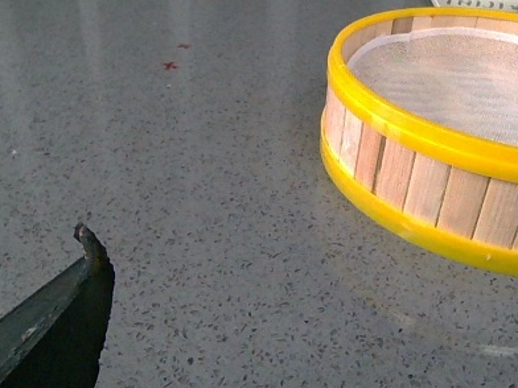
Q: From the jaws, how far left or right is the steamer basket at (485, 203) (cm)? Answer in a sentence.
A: Taken left-right from the claw, the steamer basket at (485, 203) is located 8.4 cm right.
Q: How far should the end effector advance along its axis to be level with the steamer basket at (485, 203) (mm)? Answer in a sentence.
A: Moving straight along its axis, the tool tip reaches the level of the steamer basket at (485, 203) after 119 mm.
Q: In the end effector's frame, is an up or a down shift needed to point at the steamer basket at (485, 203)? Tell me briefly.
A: It's down.
